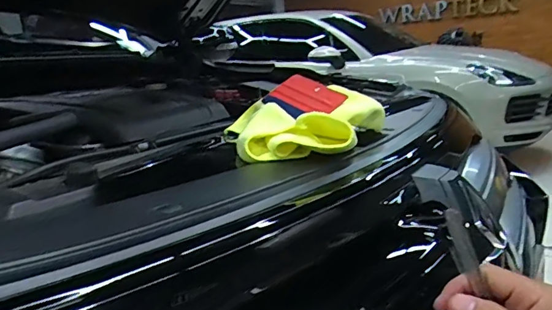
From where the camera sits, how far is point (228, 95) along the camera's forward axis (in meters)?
1.375

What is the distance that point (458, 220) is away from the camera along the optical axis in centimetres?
48.9

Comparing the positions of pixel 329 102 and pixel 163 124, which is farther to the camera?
pixel 163 124

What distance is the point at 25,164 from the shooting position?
0.680 meters

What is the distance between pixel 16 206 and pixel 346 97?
0.393m

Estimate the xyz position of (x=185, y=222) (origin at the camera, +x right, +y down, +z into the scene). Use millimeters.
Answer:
(-70, 52, 363)

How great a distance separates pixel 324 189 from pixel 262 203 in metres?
0.094

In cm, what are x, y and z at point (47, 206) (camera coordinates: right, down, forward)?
(-21.4, 4.8, 43.6)

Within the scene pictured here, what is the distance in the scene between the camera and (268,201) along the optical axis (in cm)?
42.3

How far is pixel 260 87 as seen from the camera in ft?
4.383

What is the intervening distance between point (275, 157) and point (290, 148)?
0.019 metres

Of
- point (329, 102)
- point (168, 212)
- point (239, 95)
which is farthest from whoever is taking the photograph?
point (239, 95)

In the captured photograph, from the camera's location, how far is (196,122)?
0.895 meters

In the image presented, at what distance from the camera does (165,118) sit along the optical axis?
87.6cm

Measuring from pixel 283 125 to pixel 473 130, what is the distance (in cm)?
54.7

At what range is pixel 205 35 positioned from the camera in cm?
217.8

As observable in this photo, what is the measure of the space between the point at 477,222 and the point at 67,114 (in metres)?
0.603

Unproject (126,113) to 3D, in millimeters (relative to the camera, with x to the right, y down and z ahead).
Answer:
(-280, -77, 872)

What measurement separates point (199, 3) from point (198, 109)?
78.7cm

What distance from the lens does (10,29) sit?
2140 mm

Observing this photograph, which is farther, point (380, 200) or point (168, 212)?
point (380, 200)

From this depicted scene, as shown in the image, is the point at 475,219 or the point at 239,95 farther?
the point at 239,95

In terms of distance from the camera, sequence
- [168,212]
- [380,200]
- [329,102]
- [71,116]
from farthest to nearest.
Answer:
[71,116] → [329,102] → [380,200] → [168,212]
